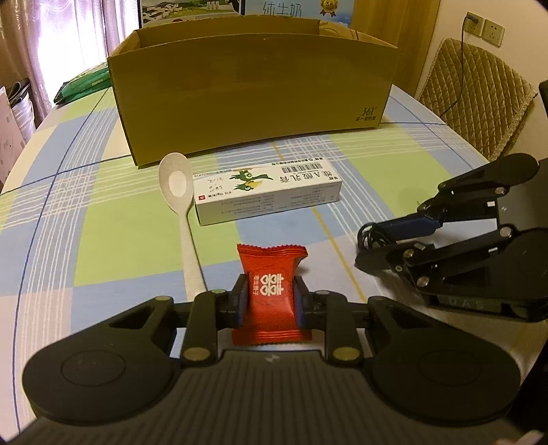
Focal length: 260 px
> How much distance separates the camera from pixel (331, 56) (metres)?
0.229m
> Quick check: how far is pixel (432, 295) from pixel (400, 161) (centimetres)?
23.1cm
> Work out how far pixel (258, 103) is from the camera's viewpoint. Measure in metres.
0.249m
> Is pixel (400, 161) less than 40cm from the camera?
Yes
